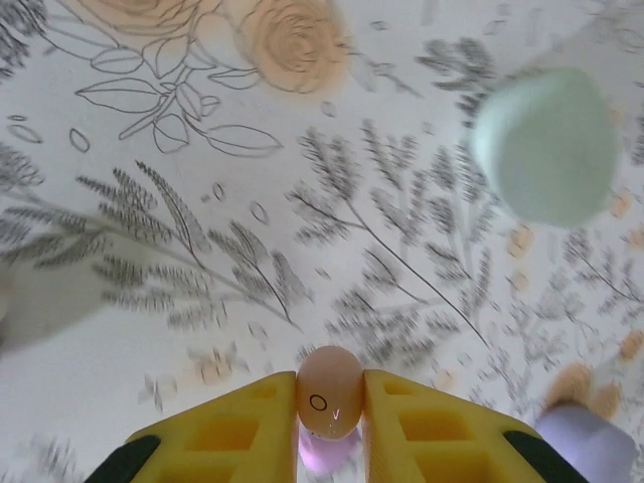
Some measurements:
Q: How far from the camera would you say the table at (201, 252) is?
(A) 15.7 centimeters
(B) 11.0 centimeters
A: B
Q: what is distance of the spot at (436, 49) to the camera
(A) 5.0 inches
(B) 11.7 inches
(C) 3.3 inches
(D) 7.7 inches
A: A
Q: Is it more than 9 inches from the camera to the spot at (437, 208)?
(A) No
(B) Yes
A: A
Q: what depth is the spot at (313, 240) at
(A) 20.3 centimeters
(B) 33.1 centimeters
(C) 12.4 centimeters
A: C
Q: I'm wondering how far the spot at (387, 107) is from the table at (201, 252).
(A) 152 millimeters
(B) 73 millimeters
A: B
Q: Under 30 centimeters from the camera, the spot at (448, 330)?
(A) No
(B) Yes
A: B
